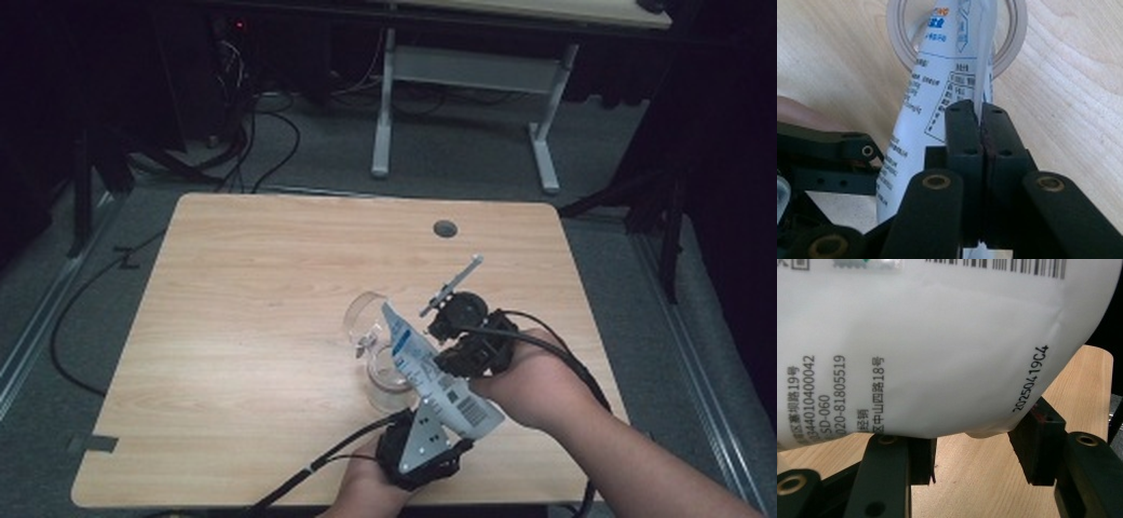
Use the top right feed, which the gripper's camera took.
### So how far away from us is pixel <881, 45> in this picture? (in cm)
Pixel <881, 45> sits about 27.6 centimeters away.

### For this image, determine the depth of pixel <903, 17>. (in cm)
Around 18.7 centimeters.

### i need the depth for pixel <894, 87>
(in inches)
Estimated at 10.9 inches.

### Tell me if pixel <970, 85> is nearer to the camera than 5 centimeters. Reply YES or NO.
NO

